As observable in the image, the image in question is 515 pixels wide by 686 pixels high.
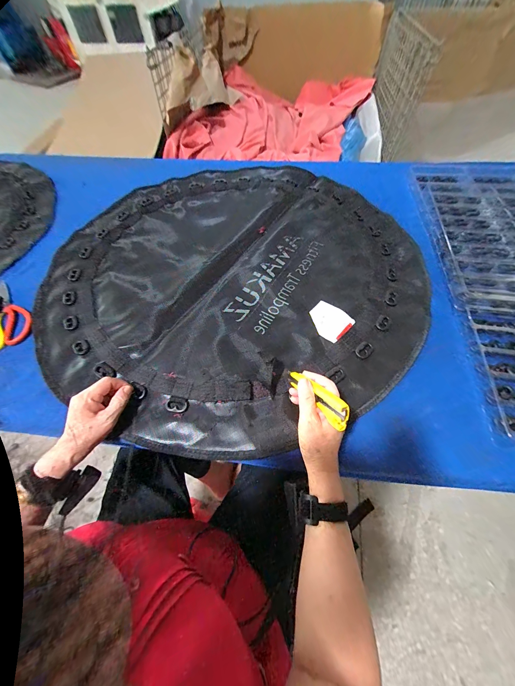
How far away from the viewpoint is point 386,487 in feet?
3.378

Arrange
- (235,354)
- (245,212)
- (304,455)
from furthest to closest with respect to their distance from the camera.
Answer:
(245,212)
(235,354)
(304,455)

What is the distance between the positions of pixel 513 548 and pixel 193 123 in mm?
2365

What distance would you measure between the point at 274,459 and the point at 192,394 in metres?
0.183

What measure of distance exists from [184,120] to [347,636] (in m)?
1.948

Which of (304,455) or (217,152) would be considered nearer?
(304,455)

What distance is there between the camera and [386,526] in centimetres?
94.3

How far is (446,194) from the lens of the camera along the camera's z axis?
0.729 metres

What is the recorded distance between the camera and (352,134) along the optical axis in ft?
5.074

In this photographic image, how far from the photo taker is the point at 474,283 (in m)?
0.542

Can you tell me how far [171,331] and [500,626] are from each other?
133.4 centimetres

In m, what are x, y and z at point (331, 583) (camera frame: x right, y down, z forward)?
(0.087, 0.282, 0.301)

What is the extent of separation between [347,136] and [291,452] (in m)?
1.841

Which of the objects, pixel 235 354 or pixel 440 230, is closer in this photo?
pixel 235 354

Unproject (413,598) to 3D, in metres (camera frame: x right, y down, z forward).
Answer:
(0.514, 0.844, 0.845)

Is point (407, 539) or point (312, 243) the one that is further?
point (407, 539)

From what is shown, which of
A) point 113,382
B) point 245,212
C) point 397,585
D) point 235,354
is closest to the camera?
point 113,382

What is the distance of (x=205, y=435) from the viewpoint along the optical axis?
43.9cm

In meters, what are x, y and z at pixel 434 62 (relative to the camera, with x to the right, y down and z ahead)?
(0.756, -1.199, 1.095)

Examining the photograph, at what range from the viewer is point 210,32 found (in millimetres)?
1724

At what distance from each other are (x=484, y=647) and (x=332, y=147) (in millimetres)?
2141

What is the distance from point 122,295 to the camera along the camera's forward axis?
600mm

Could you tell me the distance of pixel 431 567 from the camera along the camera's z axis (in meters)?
0.883
